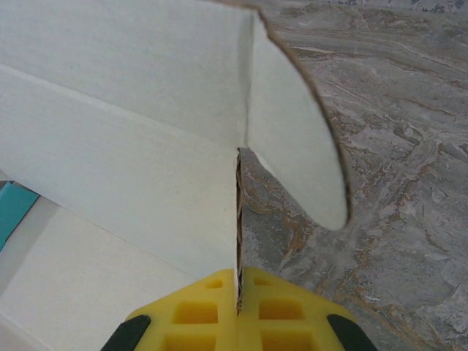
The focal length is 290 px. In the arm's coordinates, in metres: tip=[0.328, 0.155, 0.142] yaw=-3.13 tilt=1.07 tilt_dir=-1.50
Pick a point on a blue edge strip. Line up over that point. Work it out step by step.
Blue edge strip: at (17, 199)
Where the gripper would land: (260, 334)
Error right in the picture ≈ -0.186 m
Error up in the picture ≈ 0.095 m
Picture right, in the arm's axes = (cos(yaw), sin(yaw)) = (cos(-3.13), sin(-3.13)) = (-1.000, -0.012)
Picture up, in the arm's axes = (-sin(yaw), cos(yaw)) = (0.012, -1.000)
Move = error right × picture right + error up × picture up = -0.186 × (-1.000, -0.012) + 0.095 × (0.012, -1.000) = (0.187, -0.093) m
Target = tip + move = (0.328, 0.155) + (0.187, -0.093) = (0.515, 0.062) m
Distance to move = √(0.187² + (-0.093)²) = 0.209 m
Lined up before moving (within 0.02 m)? 0.209 ≥ 0.02, so no
